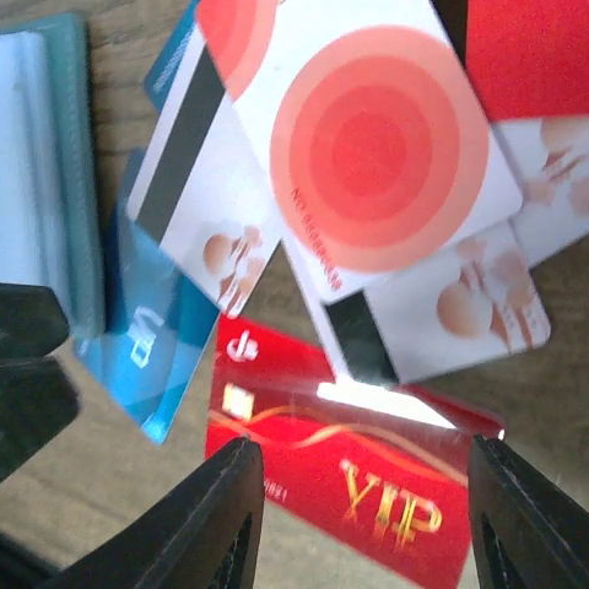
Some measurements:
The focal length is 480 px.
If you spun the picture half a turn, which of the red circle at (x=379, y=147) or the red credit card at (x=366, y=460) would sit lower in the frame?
The red circle.
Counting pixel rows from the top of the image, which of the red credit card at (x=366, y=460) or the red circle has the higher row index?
The red credit card.
